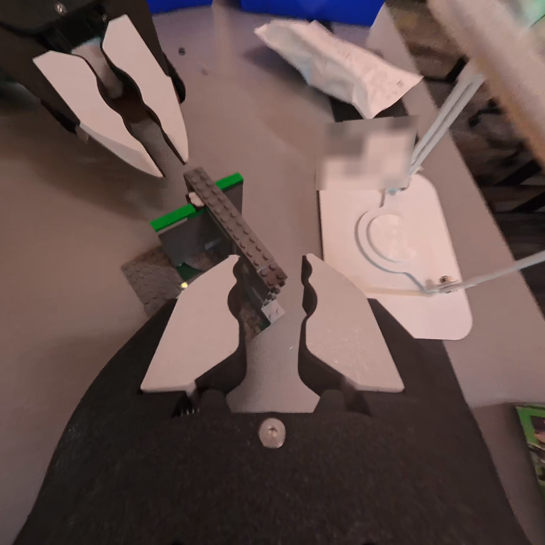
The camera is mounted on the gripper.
distance from camera to the surface at (75, 95) ... 15.0 cm
nearer to lens (the surface at (87, 136) / the surface at (199, 367)) ... the surface at (199, 367)
the surface at (289, 487) observed depth ... 4.2 cm
range to the surface at (169, 205) ... 25.1 cm
